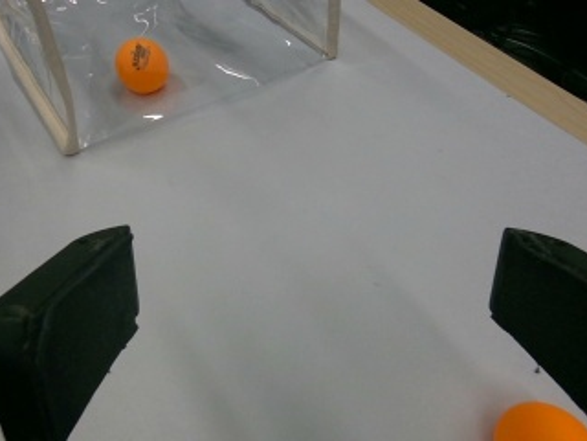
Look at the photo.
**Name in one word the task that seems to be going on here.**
Sorting

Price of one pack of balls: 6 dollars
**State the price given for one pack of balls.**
One pack of balls costs 6 dollars.

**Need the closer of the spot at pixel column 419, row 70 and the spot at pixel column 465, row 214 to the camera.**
Between the spot at pixel column 419, row 70 and the spot at pixel column 465, row 214, the one that comes first in depth is the spot at pixel column 465, row 214.

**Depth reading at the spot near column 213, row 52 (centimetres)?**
The distance from the camera to the spot near column 213, row 52 comes out to 35 centimetres.

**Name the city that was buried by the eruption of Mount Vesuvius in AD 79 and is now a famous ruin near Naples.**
Pompeii

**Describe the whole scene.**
Two dark gripper fingers are spread open above a pale, smooth surface. One orange ball sits on clear plastic within a light-coloured frame at the upper left, and another orange ball is partly visible at the lower right. A strip of light wood borders the surface at the upper right, with a dark area beyond it.

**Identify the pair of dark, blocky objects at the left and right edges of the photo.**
They are the two fingers of the gripper that the camera is mounted on.

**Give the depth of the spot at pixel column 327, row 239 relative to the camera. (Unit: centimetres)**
The photo places the spot at pixel column 327, row 239 at a depth of 25 centimetres.

